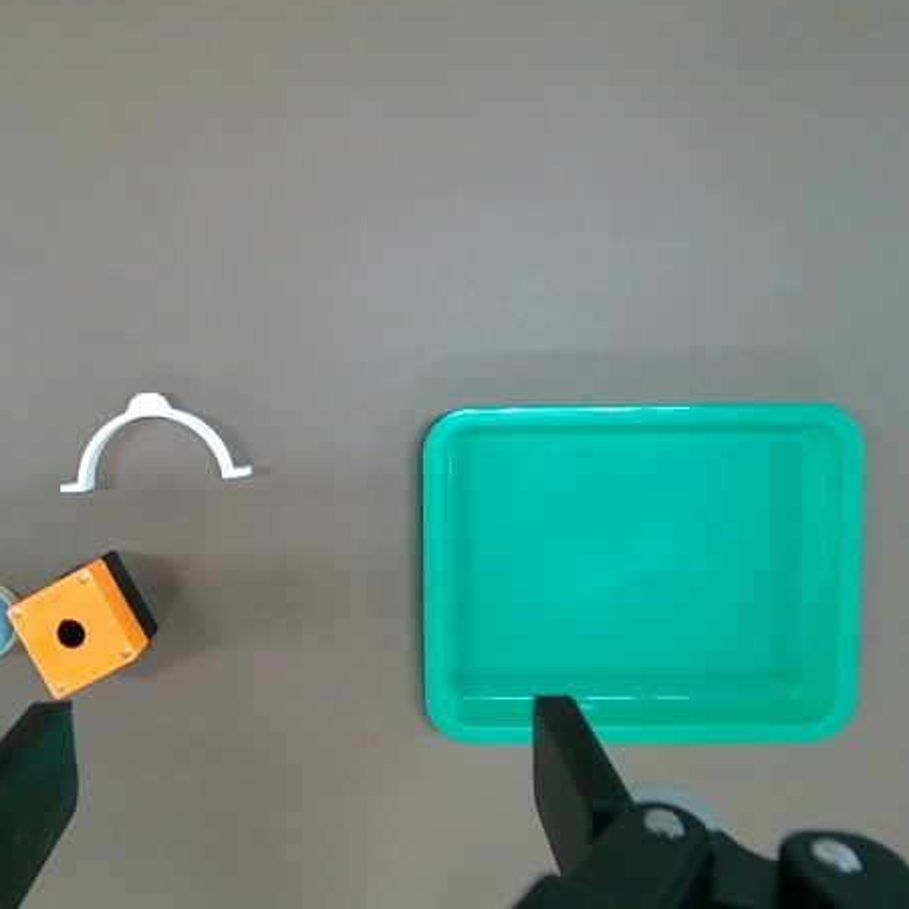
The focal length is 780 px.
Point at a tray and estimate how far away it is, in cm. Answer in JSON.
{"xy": [647, 561], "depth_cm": 62.0}
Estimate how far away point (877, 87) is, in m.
0.59
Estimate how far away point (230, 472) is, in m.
0.61
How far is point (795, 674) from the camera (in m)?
0.62
